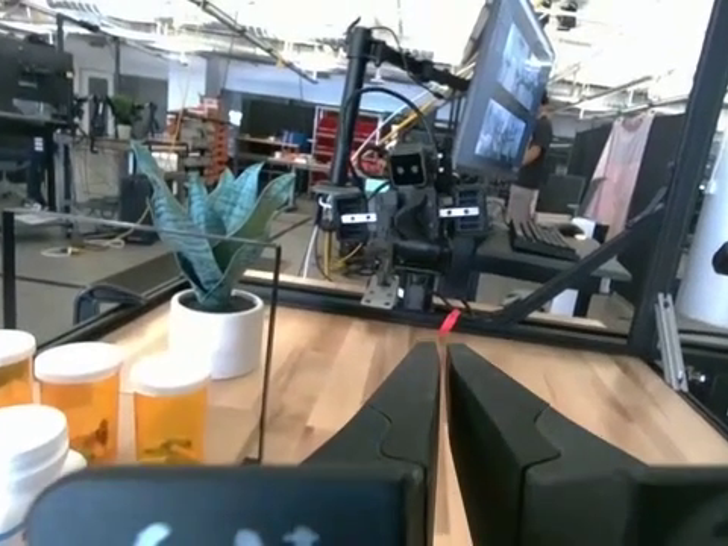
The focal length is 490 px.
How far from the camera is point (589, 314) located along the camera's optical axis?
658mm

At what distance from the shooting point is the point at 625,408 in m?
0.435

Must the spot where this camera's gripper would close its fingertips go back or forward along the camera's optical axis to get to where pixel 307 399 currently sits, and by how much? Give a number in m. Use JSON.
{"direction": "forward", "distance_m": 0.300}

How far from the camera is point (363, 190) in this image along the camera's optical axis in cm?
58.5

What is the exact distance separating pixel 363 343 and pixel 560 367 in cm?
20.6

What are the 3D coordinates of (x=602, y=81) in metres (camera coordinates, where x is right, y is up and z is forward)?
(1.513, 1.216, 3.003)

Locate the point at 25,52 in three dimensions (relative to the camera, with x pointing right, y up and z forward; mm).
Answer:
(-2239, 1462, 3403)

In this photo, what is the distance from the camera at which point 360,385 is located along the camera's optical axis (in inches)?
17.12

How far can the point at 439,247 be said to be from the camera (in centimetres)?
56.8

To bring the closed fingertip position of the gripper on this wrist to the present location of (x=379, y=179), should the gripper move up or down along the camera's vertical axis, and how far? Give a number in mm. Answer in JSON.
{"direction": "up", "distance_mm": 130}

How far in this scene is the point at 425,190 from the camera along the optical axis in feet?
1.791

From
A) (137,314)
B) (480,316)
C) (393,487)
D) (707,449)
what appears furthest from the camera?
(480,316)

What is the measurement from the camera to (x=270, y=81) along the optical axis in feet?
12.013

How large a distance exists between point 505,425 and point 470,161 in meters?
0.515

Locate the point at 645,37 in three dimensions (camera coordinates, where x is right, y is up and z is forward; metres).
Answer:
(1.718, 1.442, 2.871)

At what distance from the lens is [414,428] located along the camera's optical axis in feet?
0.217

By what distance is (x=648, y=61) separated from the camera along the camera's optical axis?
2902mm

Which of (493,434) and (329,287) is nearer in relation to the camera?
(493,434)

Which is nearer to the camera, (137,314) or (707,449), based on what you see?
(707,449)

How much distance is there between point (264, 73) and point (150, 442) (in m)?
3.744

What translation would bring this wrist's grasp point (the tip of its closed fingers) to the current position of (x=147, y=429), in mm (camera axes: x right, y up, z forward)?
(-146, -74, 191)

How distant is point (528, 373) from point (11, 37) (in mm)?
4127

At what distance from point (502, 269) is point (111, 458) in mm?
579

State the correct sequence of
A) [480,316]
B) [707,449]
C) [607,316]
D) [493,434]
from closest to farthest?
[493,434], [707,449], [480,316], [607,316]

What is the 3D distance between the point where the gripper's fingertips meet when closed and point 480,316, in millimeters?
507

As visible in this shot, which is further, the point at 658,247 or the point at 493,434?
the point at 658,247

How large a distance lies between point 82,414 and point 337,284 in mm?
390
